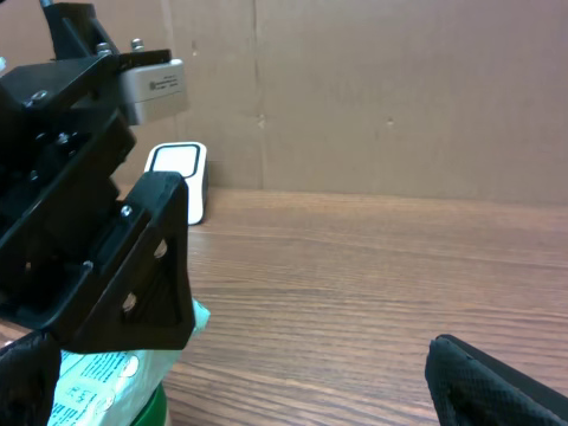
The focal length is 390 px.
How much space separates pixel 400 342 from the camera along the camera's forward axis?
344mm

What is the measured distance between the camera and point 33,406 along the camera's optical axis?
0.080 metres

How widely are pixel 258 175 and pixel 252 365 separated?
15.09 inches

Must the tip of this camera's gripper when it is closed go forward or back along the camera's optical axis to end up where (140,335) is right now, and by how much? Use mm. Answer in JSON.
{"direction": "forward", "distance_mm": 40}

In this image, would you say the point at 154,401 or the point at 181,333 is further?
the point at 154,401

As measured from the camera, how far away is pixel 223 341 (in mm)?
343

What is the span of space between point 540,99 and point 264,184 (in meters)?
0.396

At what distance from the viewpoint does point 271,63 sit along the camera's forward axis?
56.4 centimetres

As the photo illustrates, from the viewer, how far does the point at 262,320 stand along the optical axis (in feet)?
1.206

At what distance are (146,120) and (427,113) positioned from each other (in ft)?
1.596

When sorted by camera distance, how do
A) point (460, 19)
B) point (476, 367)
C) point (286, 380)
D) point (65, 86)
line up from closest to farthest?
point (476, 367), point (65, 86), point (286, 380), point (460, 19)

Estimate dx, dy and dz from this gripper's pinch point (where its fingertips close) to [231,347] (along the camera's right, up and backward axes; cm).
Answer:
(-3.7, -8.5, -24.3)

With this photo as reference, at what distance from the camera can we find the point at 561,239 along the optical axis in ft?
1.628

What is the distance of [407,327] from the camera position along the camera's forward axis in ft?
1.184

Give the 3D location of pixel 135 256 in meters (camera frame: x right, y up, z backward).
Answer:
(-0.047, -0.014, -0.118)

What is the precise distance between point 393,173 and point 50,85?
0.540 metres

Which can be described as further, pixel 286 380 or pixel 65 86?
pixel 286 380

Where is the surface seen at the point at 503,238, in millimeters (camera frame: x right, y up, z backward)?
(269, -31, -501)

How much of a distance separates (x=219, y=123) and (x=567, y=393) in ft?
1.731

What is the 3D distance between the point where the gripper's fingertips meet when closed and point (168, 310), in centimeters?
6.5

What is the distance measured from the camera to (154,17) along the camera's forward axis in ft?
1.855

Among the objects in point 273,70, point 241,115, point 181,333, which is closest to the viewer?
point 181,333

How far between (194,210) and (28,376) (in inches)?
18.02

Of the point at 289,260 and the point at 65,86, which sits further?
the point at 289,260

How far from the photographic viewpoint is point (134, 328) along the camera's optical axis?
0.426 ft

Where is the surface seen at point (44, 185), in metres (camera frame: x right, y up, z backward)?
(-0.064, 0.007, -0.096)

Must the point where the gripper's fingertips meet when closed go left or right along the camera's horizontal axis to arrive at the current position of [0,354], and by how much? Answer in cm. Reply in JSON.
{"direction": "left", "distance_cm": 4.7}
